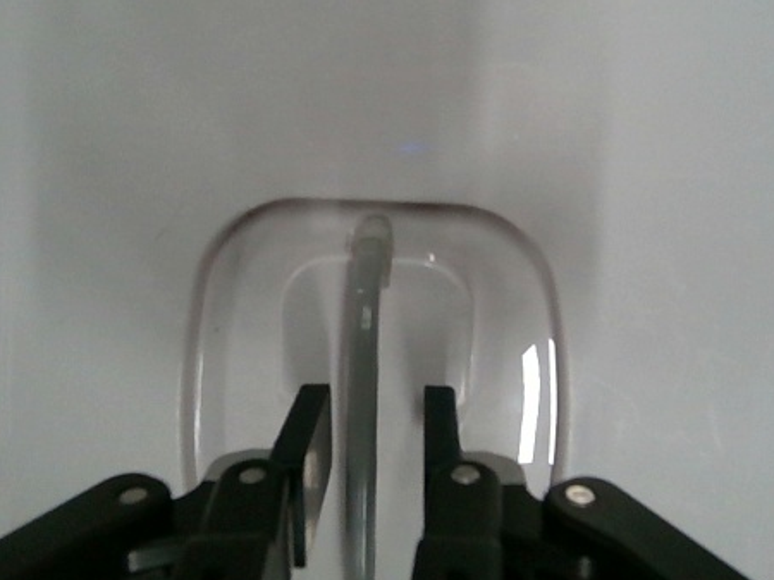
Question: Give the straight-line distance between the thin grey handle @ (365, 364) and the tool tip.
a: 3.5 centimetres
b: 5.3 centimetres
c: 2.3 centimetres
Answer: c: 2.3 centimetres

